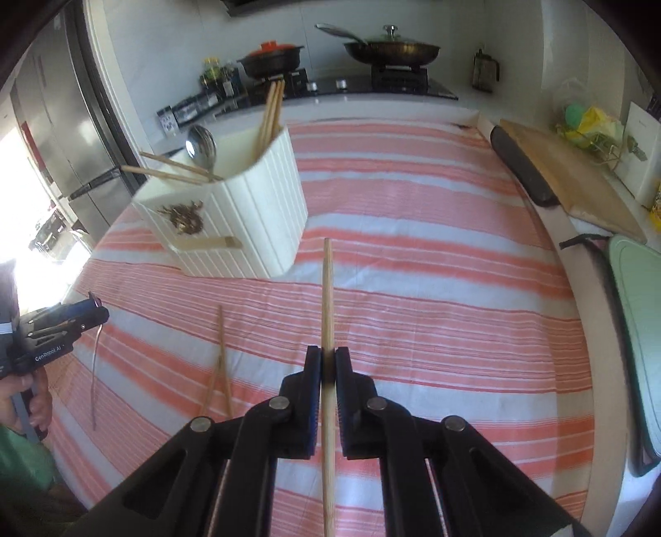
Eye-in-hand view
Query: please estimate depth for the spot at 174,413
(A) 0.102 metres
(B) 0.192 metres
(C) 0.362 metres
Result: (B)
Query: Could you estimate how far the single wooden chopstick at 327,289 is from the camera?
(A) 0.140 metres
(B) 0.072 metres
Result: (A)
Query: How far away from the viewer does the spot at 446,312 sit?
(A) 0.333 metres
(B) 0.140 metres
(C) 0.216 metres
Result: (C)
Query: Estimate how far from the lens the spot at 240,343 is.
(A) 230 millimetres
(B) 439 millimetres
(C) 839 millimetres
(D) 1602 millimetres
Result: (A)
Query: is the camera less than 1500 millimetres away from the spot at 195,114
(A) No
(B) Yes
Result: (B)
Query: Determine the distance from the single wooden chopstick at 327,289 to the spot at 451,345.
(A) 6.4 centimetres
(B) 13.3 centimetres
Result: (B)
